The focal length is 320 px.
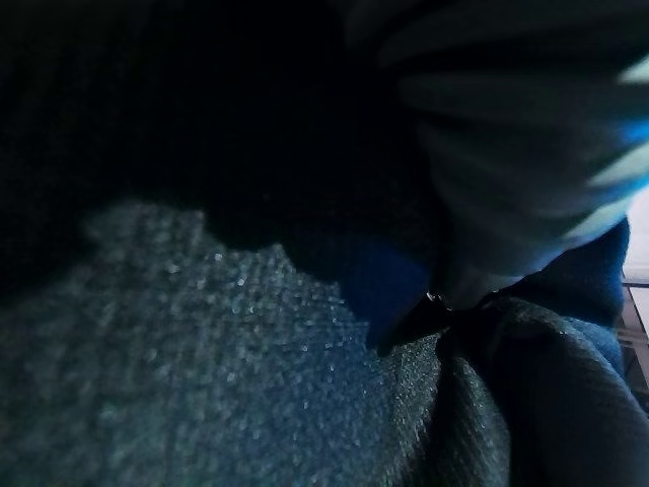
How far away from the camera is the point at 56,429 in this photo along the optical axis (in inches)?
1.42

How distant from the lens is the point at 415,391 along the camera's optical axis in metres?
0.077

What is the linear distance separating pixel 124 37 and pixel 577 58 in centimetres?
5.7

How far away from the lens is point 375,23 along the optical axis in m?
0.050

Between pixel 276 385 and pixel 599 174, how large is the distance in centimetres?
6.3

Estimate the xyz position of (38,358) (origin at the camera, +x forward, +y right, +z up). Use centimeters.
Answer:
(3.6, -3.4, -1.1)

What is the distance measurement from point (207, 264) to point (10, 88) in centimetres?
2.9

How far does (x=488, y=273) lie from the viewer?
0.245 ft

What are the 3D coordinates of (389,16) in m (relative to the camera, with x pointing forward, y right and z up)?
(0.048, 0.009, 0.038)

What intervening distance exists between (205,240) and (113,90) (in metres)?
0.021

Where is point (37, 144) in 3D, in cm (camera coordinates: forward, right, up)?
(3.5, -3.3, 1.3)

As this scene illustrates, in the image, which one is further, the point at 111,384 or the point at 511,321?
the point at 511,321

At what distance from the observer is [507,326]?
0.078 m

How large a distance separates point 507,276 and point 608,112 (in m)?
0.040

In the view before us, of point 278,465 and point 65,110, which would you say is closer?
point 65,110

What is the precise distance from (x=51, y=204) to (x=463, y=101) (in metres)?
0.061

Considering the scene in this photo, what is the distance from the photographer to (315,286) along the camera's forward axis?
0.060 metres

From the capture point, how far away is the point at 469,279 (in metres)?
0.078

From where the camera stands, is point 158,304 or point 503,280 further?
point 503,280

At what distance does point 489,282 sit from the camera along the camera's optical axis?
7.7 cm

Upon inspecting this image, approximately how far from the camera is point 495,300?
0.088 meters
